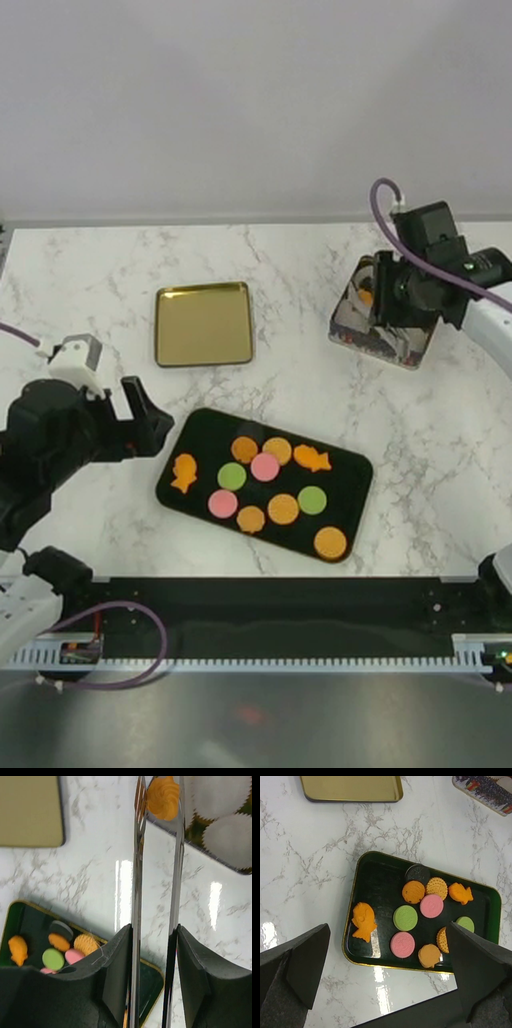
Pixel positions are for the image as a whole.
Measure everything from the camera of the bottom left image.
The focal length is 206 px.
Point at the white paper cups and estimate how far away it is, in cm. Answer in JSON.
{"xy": [233, 839], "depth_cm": 26.9}
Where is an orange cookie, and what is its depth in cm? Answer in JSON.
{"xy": [163, 798], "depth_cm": 19.7}
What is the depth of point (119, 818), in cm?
32.0
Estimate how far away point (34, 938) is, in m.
0.40
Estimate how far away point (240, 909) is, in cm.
32.0
